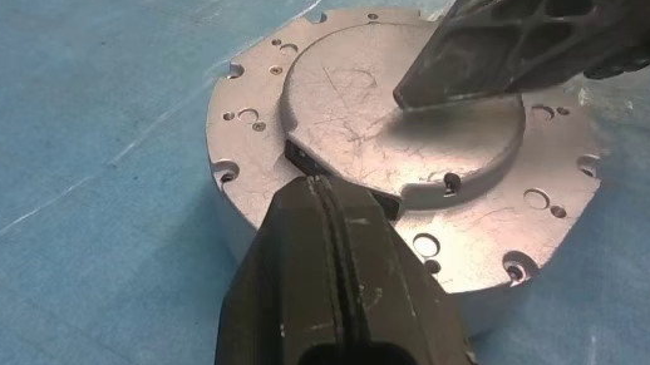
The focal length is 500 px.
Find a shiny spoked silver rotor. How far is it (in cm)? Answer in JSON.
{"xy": [483, 183], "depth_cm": 10.5}
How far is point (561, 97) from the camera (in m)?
0.12
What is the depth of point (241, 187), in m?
0.11
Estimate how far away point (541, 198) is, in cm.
10.6
